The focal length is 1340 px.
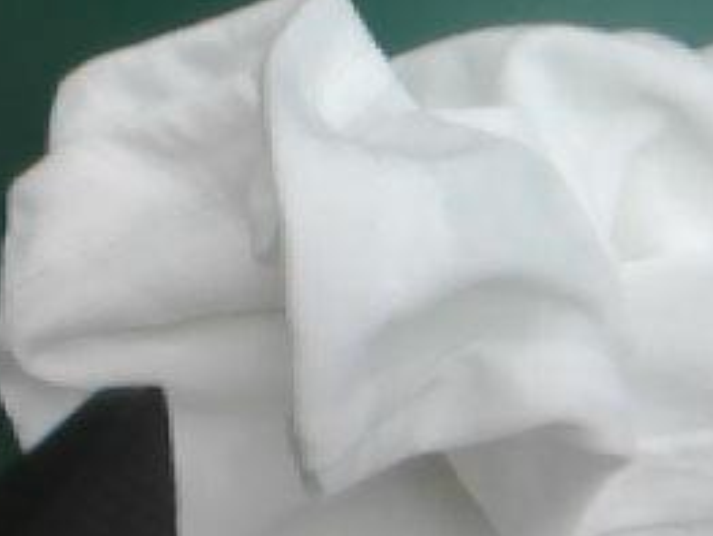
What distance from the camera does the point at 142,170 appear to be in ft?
0.783

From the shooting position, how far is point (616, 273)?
0.741ft

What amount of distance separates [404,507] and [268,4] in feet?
0.299

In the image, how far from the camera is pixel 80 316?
0.786 feet

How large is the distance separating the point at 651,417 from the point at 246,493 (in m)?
0.071

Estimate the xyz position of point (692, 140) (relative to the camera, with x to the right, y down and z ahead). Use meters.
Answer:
(0.057, -0.022, 0.225)

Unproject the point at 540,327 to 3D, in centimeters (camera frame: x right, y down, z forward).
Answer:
(3.0, 1.0, 22.1)

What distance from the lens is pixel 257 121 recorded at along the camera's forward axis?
0.236 metres

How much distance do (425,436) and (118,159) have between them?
7.2 centimetres

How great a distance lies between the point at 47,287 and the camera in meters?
0.239

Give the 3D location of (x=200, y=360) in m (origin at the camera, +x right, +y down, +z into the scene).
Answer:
(-0.027, 0.016, 0.241)

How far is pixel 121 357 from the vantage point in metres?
0.243

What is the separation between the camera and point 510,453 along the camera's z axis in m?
0.227

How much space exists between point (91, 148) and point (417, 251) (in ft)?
0.204

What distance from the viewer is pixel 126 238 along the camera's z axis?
0.238m

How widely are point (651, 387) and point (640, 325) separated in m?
0.011

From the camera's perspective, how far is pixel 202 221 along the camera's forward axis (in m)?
0.238

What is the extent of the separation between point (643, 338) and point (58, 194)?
10.4cm
